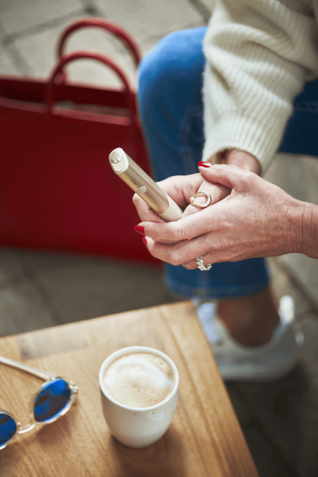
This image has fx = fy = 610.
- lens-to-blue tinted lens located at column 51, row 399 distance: 643 mm
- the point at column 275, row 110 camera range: 732 mm
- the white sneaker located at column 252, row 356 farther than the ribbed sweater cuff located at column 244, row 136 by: 324 mm
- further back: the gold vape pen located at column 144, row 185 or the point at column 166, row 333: The point at column 166, row 333
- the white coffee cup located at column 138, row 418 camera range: 581 mm
